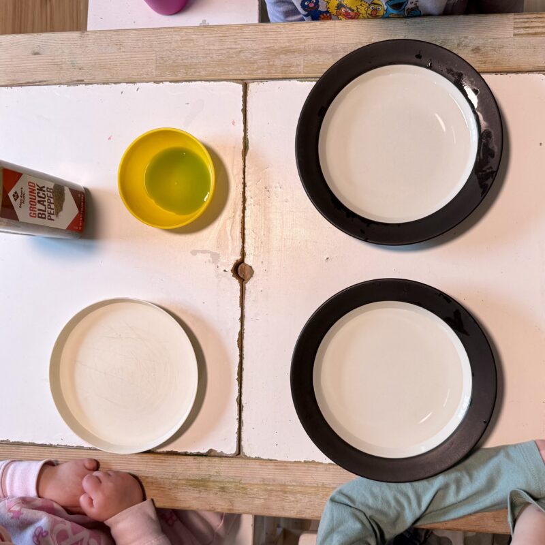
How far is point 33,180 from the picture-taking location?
71 cm

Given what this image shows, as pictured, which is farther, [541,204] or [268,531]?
[268,531]

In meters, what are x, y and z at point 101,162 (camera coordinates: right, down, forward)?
(-0.31, -0.20, 0.85)

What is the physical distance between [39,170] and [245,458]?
2.10 feet

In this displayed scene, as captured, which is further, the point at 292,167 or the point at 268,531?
the point at 268,531

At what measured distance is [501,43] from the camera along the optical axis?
2.58ft

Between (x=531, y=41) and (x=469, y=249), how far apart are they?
0.36m

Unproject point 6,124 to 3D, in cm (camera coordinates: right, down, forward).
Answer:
(-50, -28, 88)

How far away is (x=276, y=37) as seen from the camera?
0.83 metres

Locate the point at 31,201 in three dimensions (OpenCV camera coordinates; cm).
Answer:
(-36, -11, 71)

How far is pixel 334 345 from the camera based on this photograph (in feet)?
2.52

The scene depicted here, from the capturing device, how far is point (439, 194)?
0.76 meters

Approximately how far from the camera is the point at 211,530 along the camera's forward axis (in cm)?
102

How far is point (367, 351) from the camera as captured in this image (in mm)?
771

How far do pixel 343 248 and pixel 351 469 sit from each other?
1.17ft

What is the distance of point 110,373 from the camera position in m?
0.83

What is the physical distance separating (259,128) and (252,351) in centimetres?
39

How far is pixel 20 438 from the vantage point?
849mm

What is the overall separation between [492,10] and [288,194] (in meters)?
0.68

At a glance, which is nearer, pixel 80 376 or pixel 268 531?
pixel 80 376

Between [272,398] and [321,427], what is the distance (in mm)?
100
